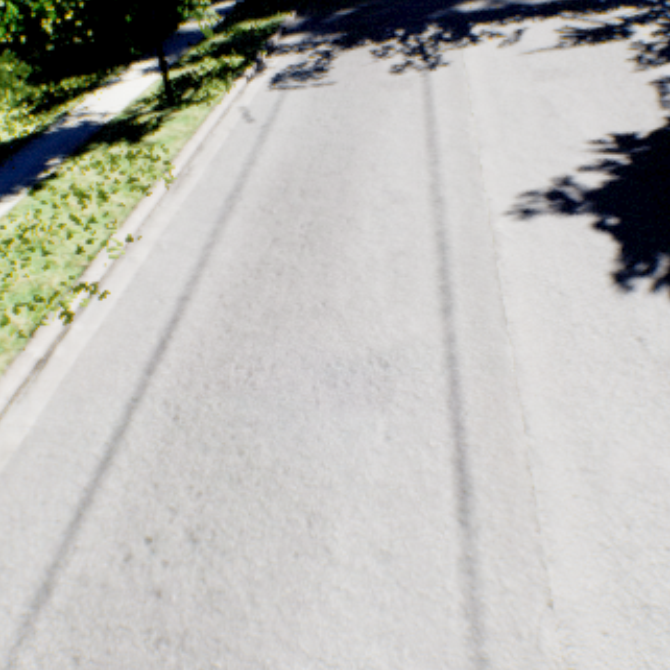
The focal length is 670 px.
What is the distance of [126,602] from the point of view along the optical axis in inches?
174

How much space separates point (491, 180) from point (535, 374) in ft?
12.0

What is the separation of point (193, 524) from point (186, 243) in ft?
13.4

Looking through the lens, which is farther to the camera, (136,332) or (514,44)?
(514,44)

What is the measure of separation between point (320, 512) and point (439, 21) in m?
14.0

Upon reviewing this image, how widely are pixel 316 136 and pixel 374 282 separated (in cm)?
436

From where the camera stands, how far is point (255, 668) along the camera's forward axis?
4032 mm

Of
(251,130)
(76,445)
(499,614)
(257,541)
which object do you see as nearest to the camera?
(499,614)

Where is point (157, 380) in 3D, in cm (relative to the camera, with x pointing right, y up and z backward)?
(-159, -37, -605)

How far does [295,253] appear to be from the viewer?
24.7ft

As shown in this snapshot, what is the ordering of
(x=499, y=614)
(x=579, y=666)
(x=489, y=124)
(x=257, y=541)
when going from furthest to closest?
1. (x=489, y=124)
2. (x=257, y=541)
3. (x=499, y=614)
4. (x=579, y=666)

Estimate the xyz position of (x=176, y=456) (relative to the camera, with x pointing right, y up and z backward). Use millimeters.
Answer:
(-1233, -895, -5333)

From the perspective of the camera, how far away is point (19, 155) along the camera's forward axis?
10.8 metres

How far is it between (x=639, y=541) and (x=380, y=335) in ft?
8.73

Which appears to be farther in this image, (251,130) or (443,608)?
(251,130)

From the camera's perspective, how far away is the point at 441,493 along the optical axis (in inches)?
189

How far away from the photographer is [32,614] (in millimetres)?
4436

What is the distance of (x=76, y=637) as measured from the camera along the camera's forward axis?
169 inches

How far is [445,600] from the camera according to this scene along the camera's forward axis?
4224 millimetres

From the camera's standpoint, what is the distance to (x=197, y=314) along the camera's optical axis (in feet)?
22.3

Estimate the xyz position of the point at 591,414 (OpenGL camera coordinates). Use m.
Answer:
(1.93, -0.56, -5.22)

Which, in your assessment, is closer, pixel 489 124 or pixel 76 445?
pixel 76 445

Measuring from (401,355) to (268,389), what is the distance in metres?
1.20
